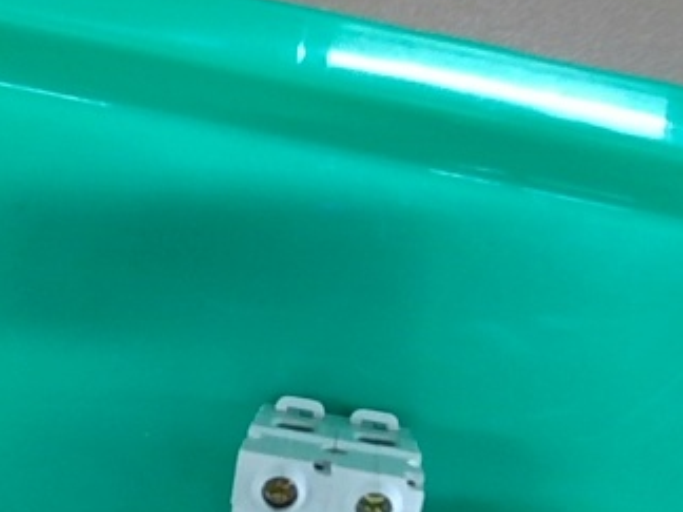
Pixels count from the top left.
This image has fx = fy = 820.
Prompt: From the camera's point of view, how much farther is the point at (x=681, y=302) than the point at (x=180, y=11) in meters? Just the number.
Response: 0.036

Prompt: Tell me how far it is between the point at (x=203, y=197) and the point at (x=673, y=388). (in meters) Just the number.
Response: 0.119

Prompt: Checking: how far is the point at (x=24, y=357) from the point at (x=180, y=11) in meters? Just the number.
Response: 0.091

